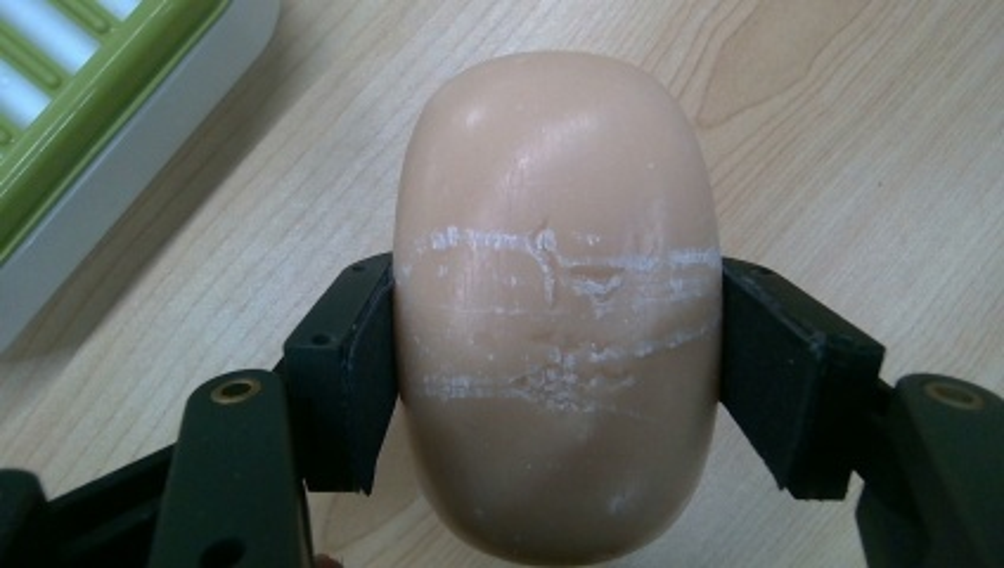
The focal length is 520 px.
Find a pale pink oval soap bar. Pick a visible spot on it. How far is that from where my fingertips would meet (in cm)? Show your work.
Where the fingertips would meet: pixel (548, 293), depth ~ 11.2 cm
Pale pink oval soap bar: pixel (560, 263), depth ~ 7.2 cm
Forward = object depth - fingertip depth = 7.2 - 11.2 = -4.0 cm
Right of the fingertips ~ -0.2 cm
Down from the fingertips ~ -0.5 cm
Distance = sqrt(forward**2 + right**2 + down**2) = sqrt((-4.0)**2 + (-0.2)**2 + (-0.5)**2) = 4.0 cm
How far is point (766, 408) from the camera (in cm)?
7.6
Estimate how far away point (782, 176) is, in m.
0.141
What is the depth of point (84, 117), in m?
0.098
